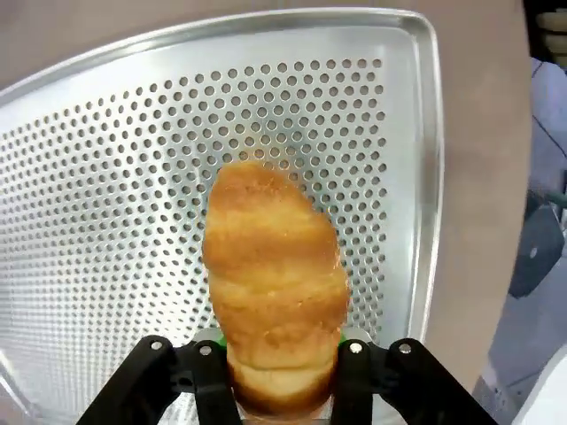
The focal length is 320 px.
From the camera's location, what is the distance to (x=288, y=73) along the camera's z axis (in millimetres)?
146

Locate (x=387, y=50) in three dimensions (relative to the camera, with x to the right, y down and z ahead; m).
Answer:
(0.053, -0.086, 0.143)

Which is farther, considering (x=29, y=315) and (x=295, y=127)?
(x=29, y=315)

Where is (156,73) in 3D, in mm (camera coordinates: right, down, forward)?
(-64, -73, 141)

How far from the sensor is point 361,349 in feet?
0.325

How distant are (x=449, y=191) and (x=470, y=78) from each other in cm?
7.0

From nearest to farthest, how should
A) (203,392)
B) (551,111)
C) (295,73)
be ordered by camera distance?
(203,392), (295,73), (551,111)

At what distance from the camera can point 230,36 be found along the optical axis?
137 mm

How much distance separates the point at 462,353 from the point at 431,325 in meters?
0.060

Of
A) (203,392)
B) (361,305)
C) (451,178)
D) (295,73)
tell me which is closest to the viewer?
(203,392)

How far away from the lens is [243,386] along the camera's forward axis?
0.301 ft

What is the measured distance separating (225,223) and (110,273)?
12.9 cm

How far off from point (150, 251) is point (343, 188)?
0.115 metres

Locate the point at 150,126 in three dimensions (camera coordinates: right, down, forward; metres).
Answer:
(-0.069, -0.048, 0.151)

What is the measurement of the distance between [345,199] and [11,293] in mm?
260

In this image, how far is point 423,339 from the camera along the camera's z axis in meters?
0.201

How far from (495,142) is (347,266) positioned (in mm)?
122

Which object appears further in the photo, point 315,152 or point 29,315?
point 29,315

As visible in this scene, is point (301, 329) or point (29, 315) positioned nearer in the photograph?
point (301, 329)

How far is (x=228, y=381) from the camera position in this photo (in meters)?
0.086

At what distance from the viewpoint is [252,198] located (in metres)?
0.098

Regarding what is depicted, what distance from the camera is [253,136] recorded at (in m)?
0.156

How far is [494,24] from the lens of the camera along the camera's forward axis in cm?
13.8
